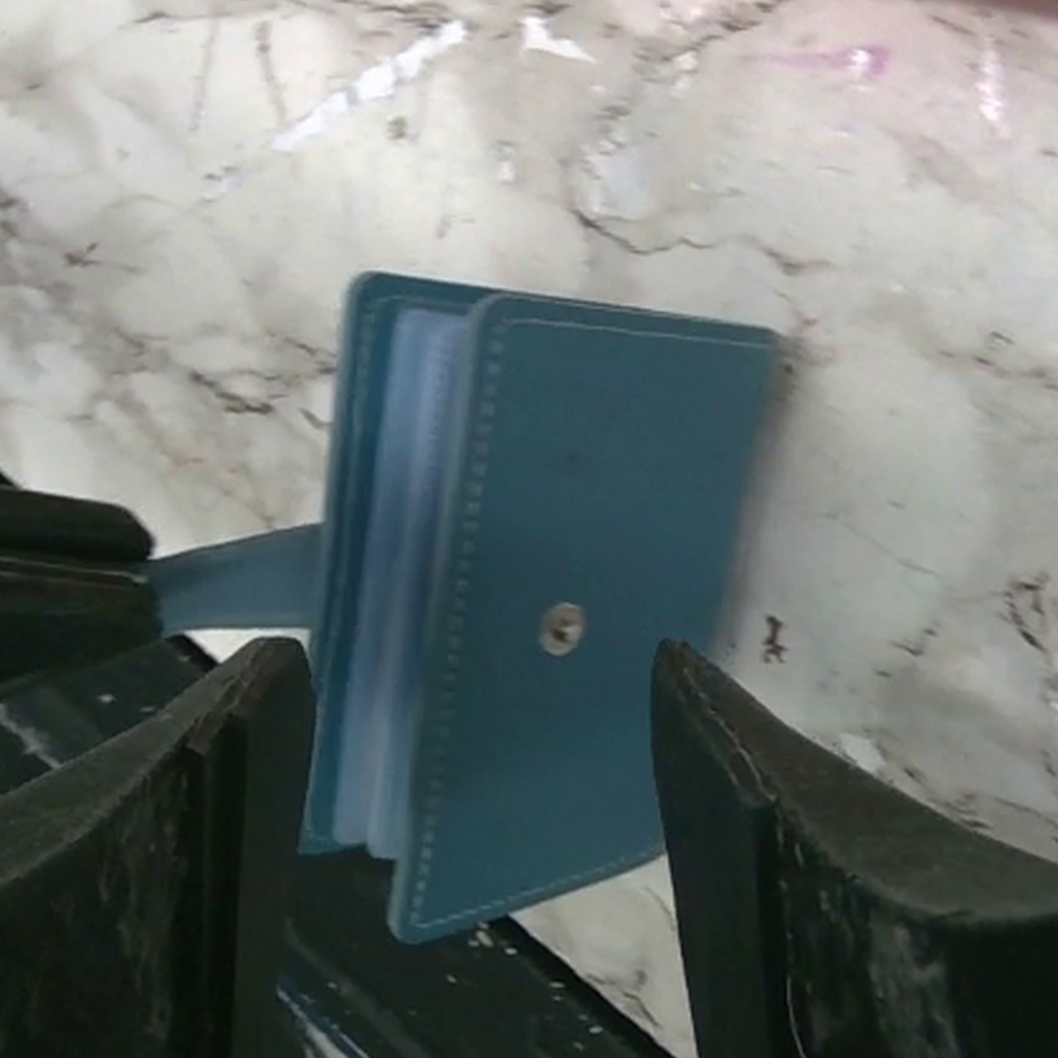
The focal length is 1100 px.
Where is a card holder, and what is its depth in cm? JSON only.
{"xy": [550, 421], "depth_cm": 16.7}
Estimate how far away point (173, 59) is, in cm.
28.0
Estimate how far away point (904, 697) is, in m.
0.20
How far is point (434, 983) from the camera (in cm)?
26.9
